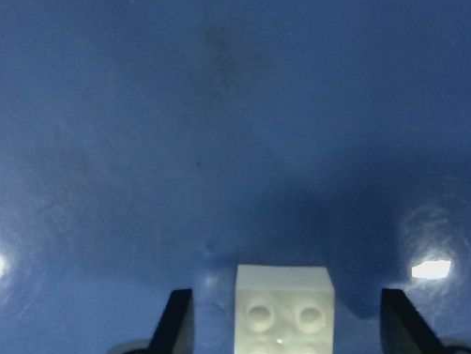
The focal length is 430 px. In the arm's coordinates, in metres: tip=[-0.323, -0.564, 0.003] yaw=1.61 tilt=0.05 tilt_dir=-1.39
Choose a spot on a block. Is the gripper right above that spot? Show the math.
Block: at (284, 302)
Spot straight below the gripper: (290, 304)
Offset right in the picture ≈ -0.003 m
Offset up in the picture ≈ 0.008 m
Picture right, in the arm's axes = (cos(yaw), sin(yaw)) = (cos(1.61), sin(1.61)) = (-0.039, 0.999)
Picture up, in the arm's axes = (-sin(yaw), cos(yaw)) = (-0.999, -0.039)
Move = offset right × picture right + offset up × picture up = -0.003 × (-0.039, 0.999) + 0.008 × (-0.999, -0.039) = (-0.008, -0.003) m
Target = tip + move = (-0.323, -0.564) + (-0.008, -0.003) = (-0.331, -0.567) m
Length of the move = √((-0.008)² + (-0.003)²) = 0.009 m
Lined up (within 0.02 m)? 0.009 < 0.02, so yes
